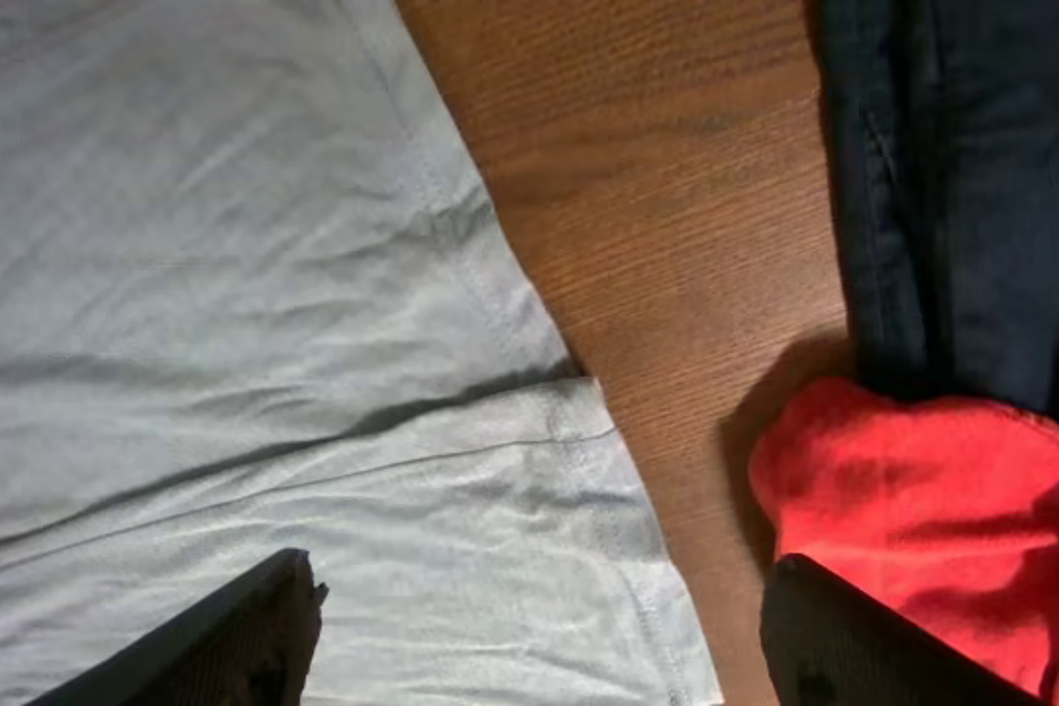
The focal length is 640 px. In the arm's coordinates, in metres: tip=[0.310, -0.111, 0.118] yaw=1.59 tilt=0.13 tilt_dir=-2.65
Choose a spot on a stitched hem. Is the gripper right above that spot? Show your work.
Stitched hem: at (595, 401)
Where the gripper would land: (565, 340)
Error right in the picture ~ 0.011 m
Error up in the picture ~ -0.022 m
Picture right, in the arm's axes = (cos(yaw), sin(yaw)) = (cos(1.59), sin(1.59)) = (-0.019, 1.000)
Picture up, in the arm's axes = (-sin(yaw), cos(yaw)) = (-1.000, -0.019)
Move = error right * picture right + error up * picture up = 0.011 * (-0.019, 1.000) + (-0.022) * (-1.000, -0.019) = (0.022, 0.011) m
New position = tip + move = (0.310, -0.111) + (0.022, 0.011) = (0.332, -0.100) m
Length of the move = sqrt(0.022**2 + 0.011**2) = 0.025 m
Lined up (within 0.02 m)? 0.025 >= 0.02, so no
